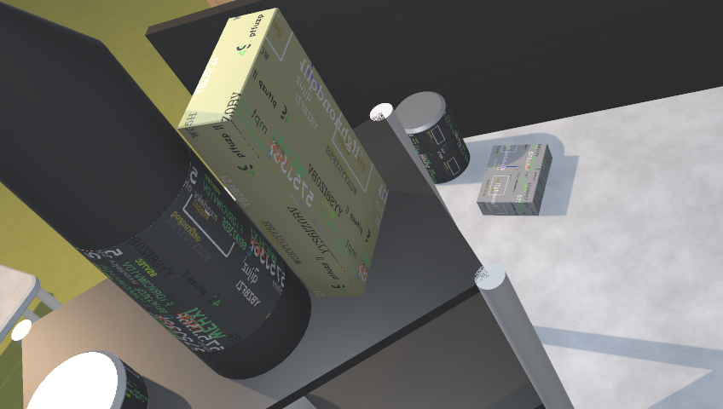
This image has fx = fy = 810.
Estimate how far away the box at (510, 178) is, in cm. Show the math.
Real size ≈ 7.8 cm
Endpoints: (485, 172), (545, 187)
Apparent size = sqrt((545 - 485)^2 + (187 - 172)^2) = 62 px
Distance from the camera = focal length * real size / apparent size = 810 * 7.8 / 62 = 101.9 cm
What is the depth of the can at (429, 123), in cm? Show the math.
Real size ≈ 12.3 cm
Endpoints: (413, 94), (457, 175)
Apparent size = sqrt((457 - 413)^2 + (175 - 94)^2) = 92 px
Distance from the camera = focal length * real size / apparent size = 810 * 12.3 / 92 = 108.3 cm
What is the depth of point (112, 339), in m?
0.627
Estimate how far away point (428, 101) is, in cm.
103.8
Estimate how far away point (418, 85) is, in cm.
118.5
